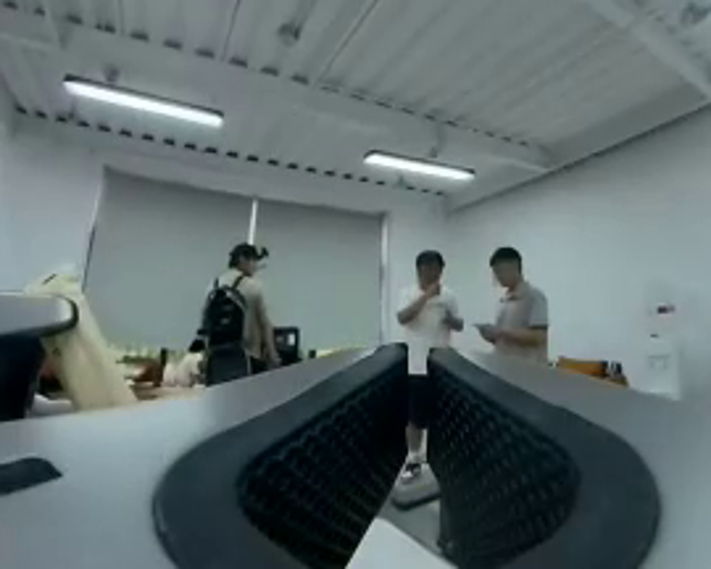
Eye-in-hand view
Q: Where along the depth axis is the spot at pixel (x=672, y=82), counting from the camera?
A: 2270 millimeters.
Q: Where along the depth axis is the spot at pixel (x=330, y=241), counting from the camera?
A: 4914 millimeters.
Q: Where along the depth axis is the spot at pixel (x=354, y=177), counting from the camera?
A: 4788 millimeters.
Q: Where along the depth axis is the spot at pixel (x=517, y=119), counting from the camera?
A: 3094 millimeters.
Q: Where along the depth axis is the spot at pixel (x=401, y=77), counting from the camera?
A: 2585 millimeters.
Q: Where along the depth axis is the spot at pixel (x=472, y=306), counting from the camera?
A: 5016 millimeters.
